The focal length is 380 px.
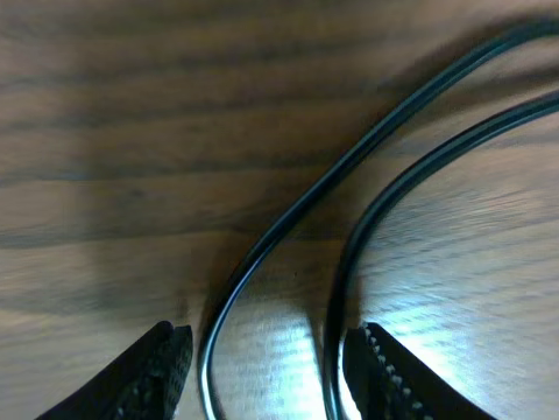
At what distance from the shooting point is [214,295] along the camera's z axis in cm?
9.9

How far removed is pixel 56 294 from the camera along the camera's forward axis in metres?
0.099

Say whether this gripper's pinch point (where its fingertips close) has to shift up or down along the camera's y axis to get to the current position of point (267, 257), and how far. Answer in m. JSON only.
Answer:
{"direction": "up", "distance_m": 0.022}

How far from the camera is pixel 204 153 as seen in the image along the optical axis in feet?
0.293

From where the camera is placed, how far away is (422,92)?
86 mm

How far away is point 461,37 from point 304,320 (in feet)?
0.250

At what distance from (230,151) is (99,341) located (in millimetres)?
64

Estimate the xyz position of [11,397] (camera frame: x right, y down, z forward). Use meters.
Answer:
(-0.079, 0.055, 0.107)

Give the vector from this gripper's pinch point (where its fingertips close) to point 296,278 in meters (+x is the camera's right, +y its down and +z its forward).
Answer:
(0.008, -0.016, 0.002)

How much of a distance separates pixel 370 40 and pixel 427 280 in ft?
0.196

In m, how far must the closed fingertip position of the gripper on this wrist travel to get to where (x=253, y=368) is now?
0.014

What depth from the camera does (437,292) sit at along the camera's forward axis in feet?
0.322

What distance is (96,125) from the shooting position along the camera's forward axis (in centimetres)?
8.8

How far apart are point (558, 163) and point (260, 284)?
7.7 centimetres

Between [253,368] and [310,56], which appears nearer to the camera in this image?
[310,56]

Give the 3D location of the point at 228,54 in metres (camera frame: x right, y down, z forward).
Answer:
(-0.011, -0.035, 0.084)

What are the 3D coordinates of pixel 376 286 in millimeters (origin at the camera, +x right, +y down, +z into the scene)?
(25, 20, 98)

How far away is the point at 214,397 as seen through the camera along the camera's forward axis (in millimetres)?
107

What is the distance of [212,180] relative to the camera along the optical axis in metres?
0.091

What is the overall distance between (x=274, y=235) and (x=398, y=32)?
0.054 m

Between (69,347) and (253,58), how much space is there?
0.298 ft

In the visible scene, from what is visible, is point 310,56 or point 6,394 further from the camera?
point 6,394

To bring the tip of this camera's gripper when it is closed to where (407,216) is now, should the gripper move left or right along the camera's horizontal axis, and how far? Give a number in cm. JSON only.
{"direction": "right", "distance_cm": 3.5}

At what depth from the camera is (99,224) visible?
94mm
